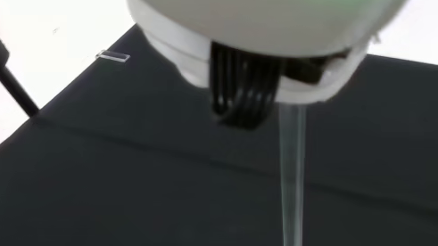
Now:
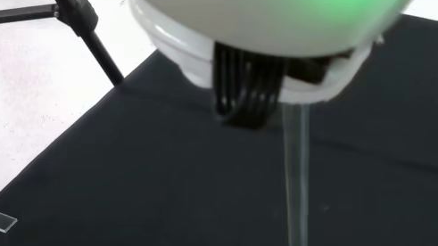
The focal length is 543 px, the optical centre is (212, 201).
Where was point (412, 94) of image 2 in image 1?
[313, 117]
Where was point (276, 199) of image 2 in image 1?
[185, 222]
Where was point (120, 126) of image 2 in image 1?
[34, 157]
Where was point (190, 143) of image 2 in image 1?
[103, 172]
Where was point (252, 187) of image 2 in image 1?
[162, 212]
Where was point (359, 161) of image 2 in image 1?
[263, 182]
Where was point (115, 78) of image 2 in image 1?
[30, 110]
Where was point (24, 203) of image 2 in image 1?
out of view
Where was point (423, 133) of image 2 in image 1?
[321, 153]
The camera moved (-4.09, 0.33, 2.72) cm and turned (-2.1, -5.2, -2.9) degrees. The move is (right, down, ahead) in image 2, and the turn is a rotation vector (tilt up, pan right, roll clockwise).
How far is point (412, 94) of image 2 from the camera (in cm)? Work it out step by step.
In image 1: (313, 117)
Lens distortion: small
With the camera's turn undone = (313, 117) rotated by (2.1, 5.2, 2.9) degrees = (371, 101)
Shift in x = 371 - 412 = -41 px
Pixels from centre = 371 - 212 = 159 px
Depth = (focal length * move right - pixels from centre * move ahead) / shift = (543 * (-4.09) - 159 * 2.72) / (-41) = (-2220.87 - 432.48) / (-41) = -2653.35 / (-41) = 64.7 cm
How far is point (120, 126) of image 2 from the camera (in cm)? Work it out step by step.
In image 1: (34, 157)
Lens distortion: small
With the camera's turn undone = (34, 157) rotated by (2.1, 5.2, 2.9) degrees = (89, 131)
Shift in x = 89 - 120 = -31 px
Pixels from centre = 89 - 212 = -123 px
Depth = (focal length * move right - pixels from centre * move ahead) / shift = (543 * (-4.09) - (-123) * 2.72) / (-31) = (-2220.87 - (-334.56)) / (-31) = -1886.31 / (-31) = 60.8 cm
